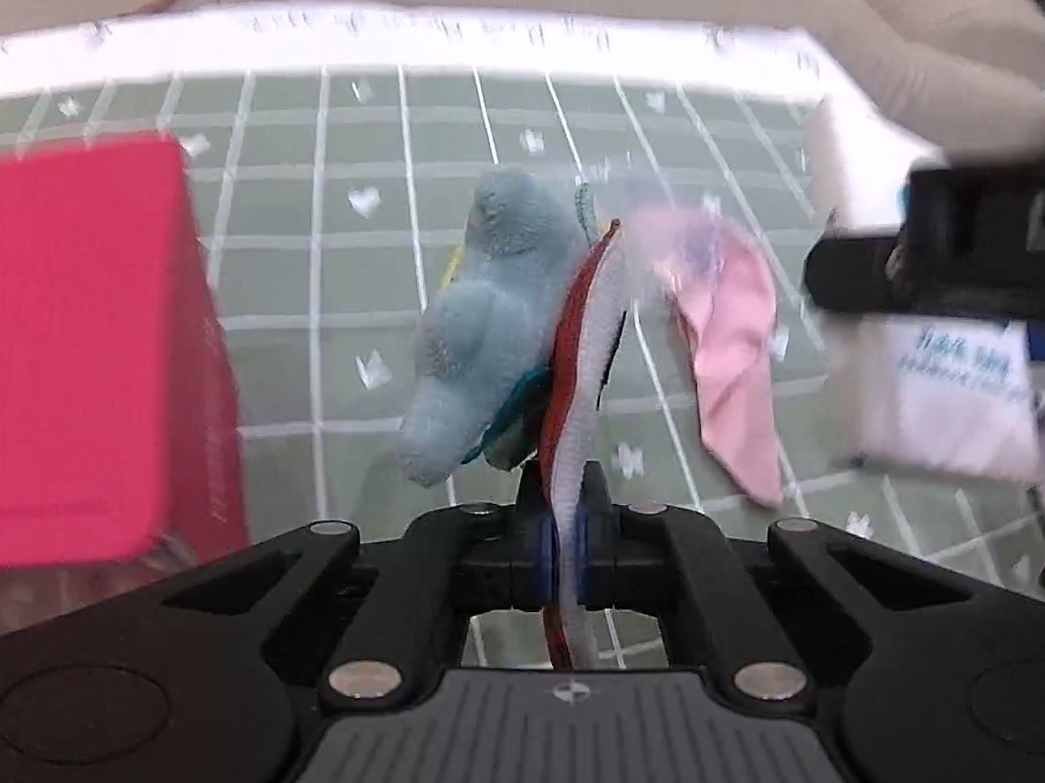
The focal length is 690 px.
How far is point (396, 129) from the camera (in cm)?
35.5
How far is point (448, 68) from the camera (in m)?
0.402
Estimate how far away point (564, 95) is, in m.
0.410
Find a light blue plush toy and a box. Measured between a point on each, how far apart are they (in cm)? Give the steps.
Light blue plush toy: pixel (486, 329), depth ≈ 10.7 cm
Box: pixel (35, 405), depth ≈ 10.4 cm
Difference in the image plane ≈ 9.2 cm
Depth difference = 10.7 - 10.4 = 0.3 cm
Distance = sqrt(difference in the image plane^2 + depth difference^2) = sqrt(9.2^2 + 0.3^2) = 9.2 cm
